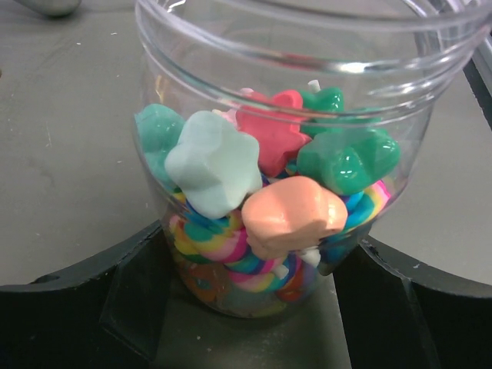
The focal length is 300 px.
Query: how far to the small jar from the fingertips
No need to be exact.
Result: 9cm
